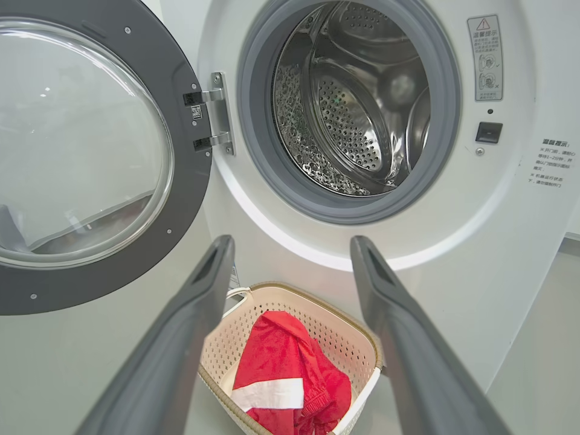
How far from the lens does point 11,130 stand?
287 mm

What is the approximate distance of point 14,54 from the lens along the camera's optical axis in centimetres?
27.0

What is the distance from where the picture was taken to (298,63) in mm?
663

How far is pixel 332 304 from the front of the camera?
20.78 inches

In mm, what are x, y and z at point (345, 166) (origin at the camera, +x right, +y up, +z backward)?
(144, 134, -787)

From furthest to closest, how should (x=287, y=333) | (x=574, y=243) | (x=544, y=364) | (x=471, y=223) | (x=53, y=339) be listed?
(x=574, y=243)
(x=53, y=339)
(x=544, y=364)
(x=287, y=333)
(x=471, y=223)

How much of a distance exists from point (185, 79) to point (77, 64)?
0.142m

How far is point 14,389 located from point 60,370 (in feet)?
0.273

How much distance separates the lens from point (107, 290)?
1.389 ft

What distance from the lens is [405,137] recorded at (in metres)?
0.693

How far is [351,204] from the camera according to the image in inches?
17.91

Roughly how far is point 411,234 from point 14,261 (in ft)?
1.593

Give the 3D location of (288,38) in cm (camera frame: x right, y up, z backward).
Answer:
(-0.2, 27.2, -44.8)

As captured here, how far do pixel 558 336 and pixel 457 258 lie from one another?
0.462 meters

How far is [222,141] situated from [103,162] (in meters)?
0.189

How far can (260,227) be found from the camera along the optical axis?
0.542m

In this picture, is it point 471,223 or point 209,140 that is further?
point 209,140

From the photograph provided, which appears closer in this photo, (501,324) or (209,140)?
(501,324)

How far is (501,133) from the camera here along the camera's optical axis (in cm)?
29.7

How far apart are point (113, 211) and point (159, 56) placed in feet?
0.706

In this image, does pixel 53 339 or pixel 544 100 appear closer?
pixel 544 100

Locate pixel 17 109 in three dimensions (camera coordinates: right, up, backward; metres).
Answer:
(-0.279, 0.111, -0.285)

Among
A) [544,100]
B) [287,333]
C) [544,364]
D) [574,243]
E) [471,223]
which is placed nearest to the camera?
[544,100]
